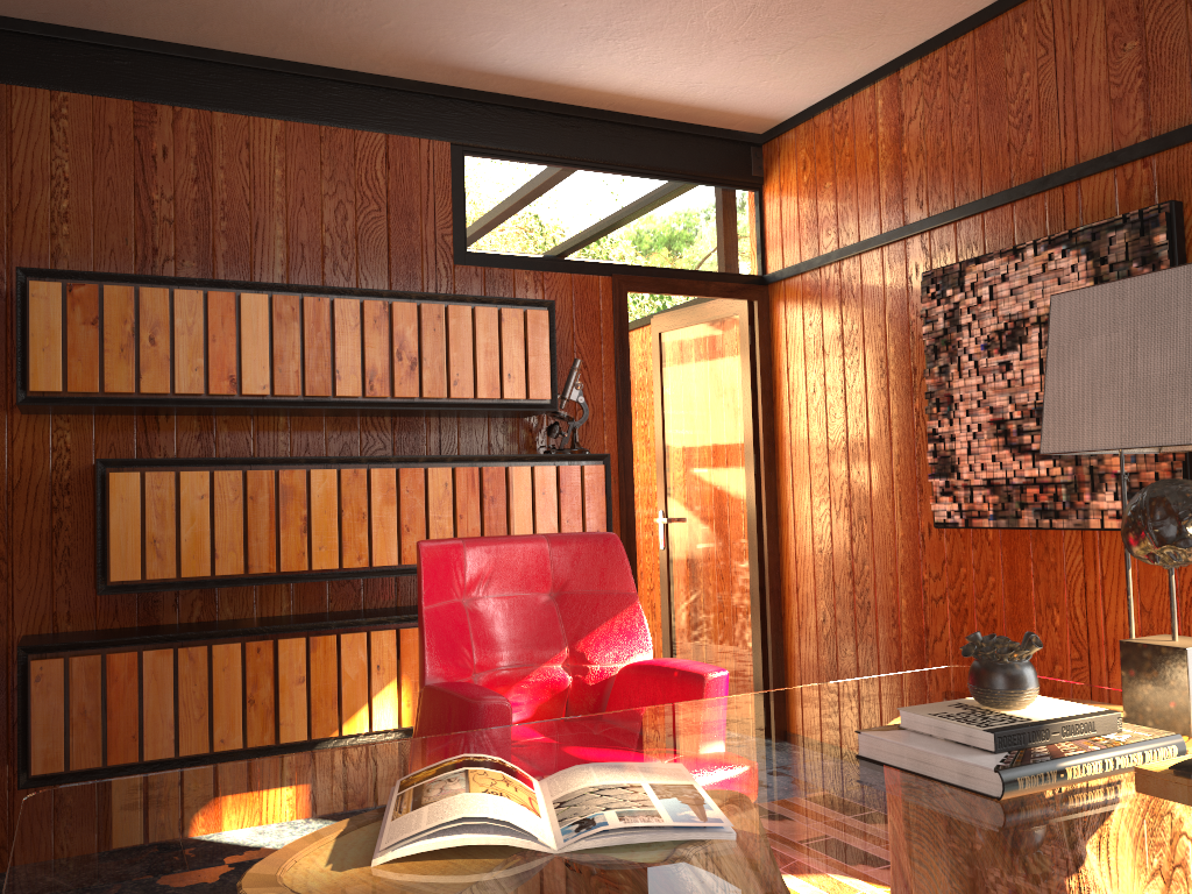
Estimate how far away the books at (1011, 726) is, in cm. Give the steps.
Edges: (901, 726), (1121, 721)
Real span ≈ 33.2 cm
Span in the image = √((1121 - 901)² + (726 - 721)²) = 220 px
Focal length ≈ 1030 px
Distance from the camera = focal length × real span / span in the image = 1030 × 33.2 / 220 = 155.4 cm
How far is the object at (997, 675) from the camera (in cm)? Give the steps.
Edges: (961, 647), (1041, 647)
Real span ≈ 12.2 cm
Span in the image = 1041 - 961 = 80 px
Distance from the camera = focal length × real span / span in the image = 1030 × 12.2 / 80 = 157.1 cm
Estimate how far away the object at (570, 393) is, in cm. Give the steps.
Edges: (575, 357), (561, 452)
Real span ≈ 34.6 cm
Span in the image = √((575 - 561)² + (452 - 357)²) = 96 px
Distance from the camera = focal length × real span / span in the image = 1030 × 34.6 / 96 = 371.2 cm
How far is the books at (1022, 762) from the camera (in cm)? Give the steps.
Edges: (860, 756), (1187, 752)
Real span ≈ 48.7 cm
Span in the image = √((1187 - 860)² + (756 - 752)²) = 327 px
Distance from the camera = focal length × real span / span in the image = 1030 × 48.7 / 327 = 153.4 cm
